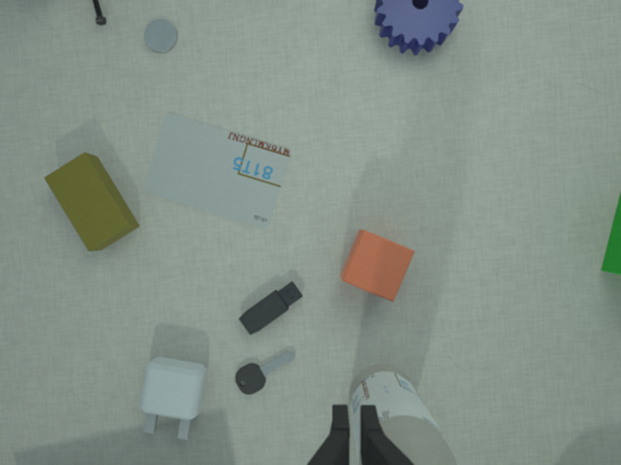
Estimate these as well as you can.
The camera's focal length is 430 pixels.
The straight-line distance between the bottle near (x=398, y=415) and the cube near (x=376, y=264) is 0.081 metres.
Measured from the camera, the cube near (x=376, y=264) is 0.249 metres away.
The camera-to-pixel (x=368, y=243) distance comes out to 0.249 metres.
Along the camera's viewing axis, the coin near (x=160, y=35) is 0.282 metres out.
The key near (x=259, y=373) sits 0.281 metres from the camera.
